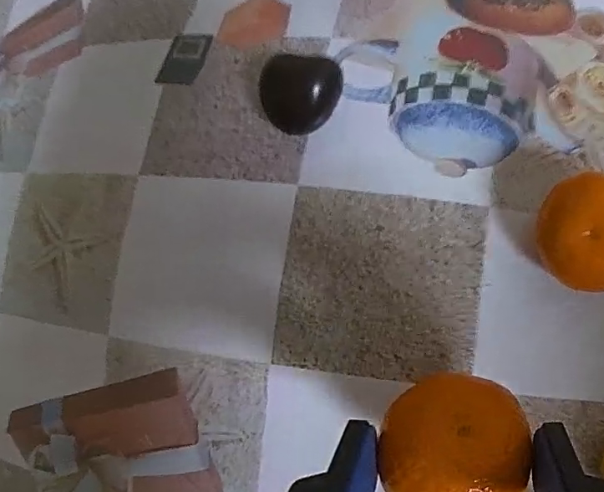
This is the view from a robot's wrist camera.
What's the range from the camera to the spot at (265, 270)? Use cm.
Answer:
17.7 cm
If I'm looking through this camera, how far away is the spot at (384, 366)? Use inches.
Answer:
6.3 in
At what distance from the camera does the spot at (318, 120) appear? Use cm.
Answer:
17.2 cm
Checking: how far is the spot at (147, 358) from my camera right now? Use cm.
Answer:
18.1 cm
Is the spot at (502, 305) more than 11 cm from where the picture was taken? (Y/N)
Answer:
Y
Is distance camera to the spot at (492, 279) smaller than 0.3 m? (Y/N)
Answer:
Y
